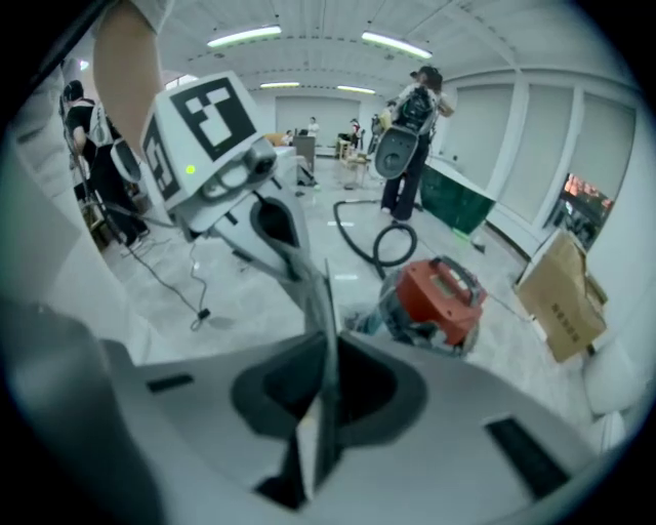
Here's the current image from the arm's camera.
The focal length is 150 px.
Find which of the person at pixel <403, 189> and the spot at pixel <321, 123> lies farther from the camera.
The spot at pixel <321, 123>.
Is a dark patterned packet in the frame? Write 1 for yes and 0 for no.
0
